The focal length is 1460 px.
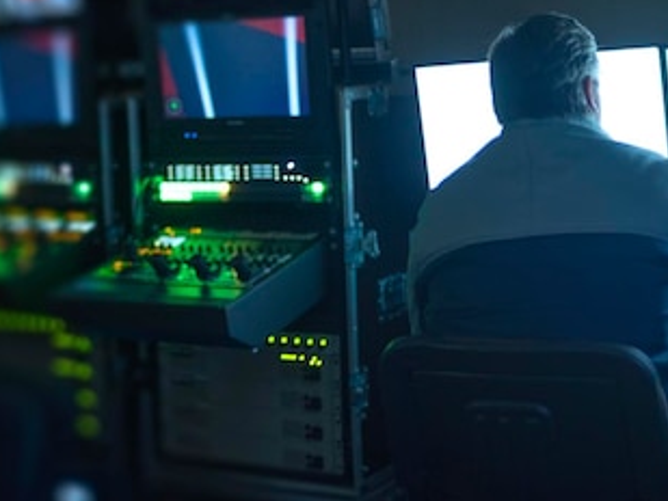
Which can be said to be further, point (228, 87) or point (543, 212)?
point (228, 87)

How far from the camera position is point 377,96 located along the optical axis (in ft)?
7.82

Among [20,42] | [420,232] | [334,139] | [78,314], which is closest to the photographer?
[20,42]

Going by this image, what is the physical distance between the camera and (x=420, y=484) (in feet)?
5.70

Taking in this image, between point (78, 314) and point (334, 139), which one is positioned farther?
point (334, 139)

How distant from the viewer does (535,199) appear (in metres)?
1.71

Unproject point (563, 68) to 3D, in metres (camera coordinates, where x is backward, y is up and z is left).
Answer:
(-1.81, 0.23, -0.29)

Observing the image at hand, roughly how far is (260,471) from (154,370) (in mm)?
246

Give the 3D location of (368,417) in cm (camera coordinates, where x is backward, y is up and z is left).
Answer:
(-240, -28, -6)

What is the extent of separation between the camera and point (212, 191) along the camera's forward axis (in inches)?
92.6

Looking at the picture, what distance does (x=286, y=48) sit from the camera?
2.27 meters

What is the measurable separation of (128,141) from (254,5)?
2.61ft

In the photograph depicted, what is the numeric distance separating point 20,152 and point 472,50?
5.59 ft

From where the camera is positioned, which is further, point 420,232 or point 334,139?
point 334,139

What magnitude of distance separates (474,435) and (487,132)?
2.90 feet

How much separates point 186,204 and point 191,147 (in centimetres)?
9

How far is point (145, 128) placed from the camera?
93.5 inches

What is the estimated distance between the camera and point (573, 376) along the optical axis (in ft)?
5.12

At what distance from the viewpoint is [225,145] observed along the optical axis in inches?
92.9

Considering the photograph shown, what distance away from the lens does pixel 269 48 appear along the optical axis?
2.26 m

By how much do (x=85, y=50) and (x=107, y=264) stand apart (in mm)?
778

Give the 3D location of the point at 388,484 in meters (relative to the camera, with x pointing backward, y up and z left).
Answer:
(-2.44, -0.39, -0.09)

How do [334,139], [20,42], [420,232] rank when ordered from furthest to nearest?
[334,139], [420,232], [20,42]
